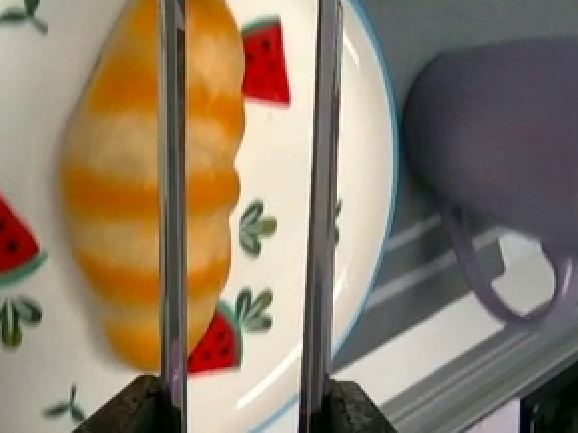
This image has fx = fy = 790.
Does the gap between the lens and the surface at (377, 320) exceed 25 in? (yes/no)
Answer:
no
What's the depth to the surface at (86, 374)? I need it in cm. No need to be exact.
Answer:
The camera is 28 cm from the surface at (86, 374).
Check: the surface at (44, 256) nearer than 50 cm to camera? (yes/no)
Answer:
yes
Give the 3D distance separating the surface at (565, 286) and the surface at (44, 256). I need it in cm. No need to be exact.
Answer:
20 cm or so.
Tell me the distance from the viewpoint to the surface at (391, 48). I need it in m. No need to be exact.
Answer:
Looks like 0.34 m.
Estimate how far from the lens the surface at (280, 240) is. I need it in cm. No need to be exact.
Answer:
Roughly 32 cm from the viewpoint.
